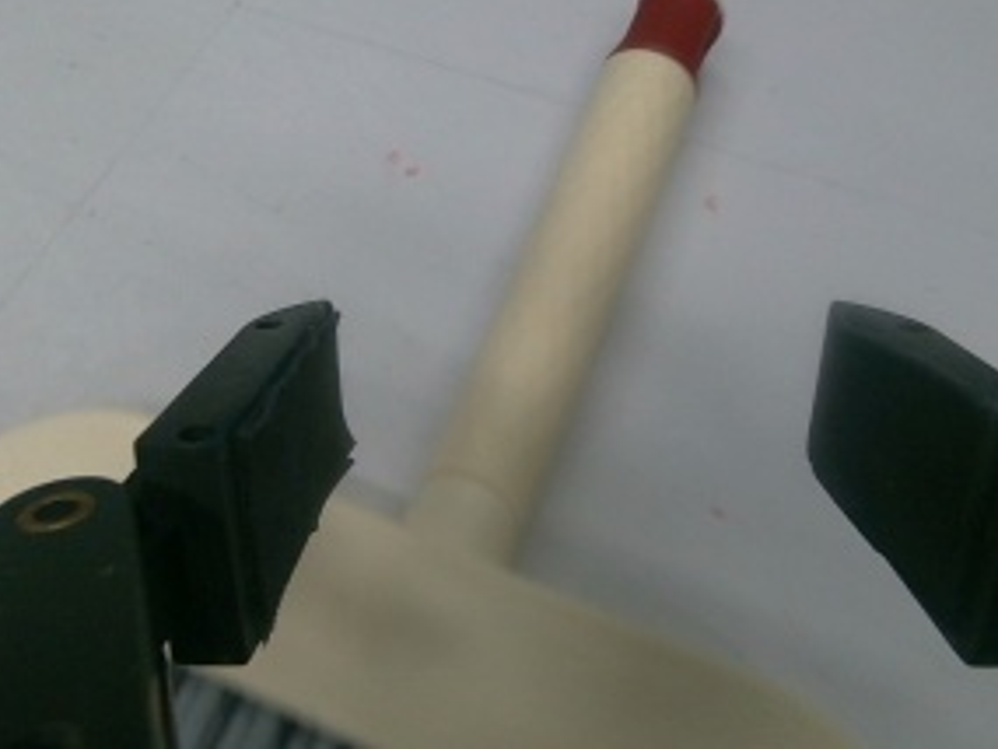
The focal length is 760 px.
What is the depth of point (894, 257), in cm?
18.5
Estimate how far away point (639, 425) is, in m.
0.161
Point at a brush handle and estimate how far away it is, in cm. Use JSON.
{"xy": [527, 379], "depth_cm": 15.5}
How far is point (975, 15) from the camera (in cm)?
22.7
